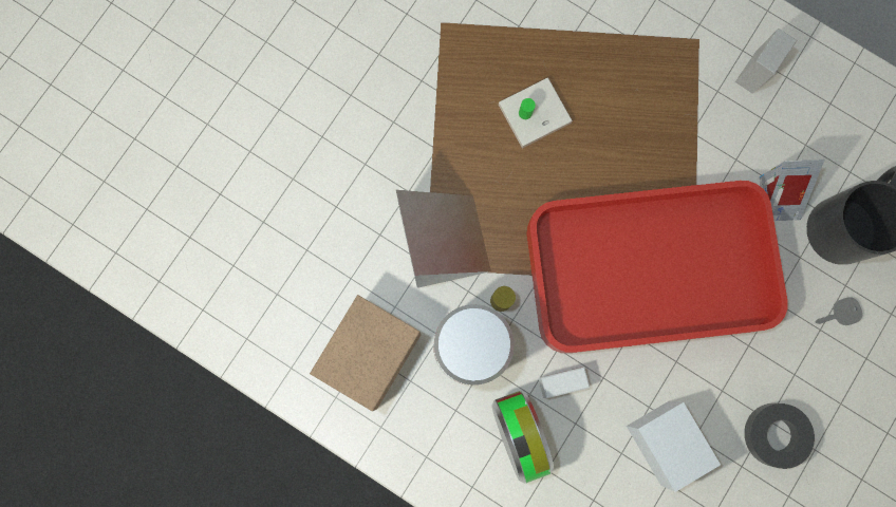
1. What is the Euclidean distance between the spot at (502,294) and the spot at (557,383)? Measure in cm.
10.6cm
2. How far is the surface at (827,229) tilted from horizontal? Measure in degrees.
90 deg
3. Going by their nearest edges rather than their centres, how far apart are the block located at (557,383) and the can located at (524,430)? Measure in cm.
2.0cm
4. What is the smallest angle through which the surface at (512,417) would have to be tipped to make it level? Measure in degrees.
33 deg
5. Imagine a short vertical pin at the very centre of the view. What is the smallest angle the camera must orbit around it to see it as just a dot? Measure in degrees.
8 deg
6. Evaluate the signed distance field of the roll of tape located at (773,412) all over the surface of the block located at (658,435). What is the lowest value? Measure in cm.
4.7cm
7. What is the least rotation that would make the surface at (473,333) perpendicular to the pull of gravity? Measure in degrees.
0 deg
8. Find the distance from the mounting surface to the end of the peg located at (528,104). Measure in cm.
2.7cm
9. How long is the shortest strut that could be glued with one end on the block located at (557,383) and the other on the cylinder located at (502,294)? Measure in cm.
7.7cm
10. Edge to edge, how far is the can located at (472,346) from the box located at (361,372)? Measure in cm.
1.5cm
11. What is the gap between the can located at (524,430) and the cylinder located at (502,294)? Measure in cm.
8.2cm
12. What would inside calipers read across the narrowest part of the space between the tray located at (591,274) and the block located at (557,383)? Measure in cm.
1.6cm
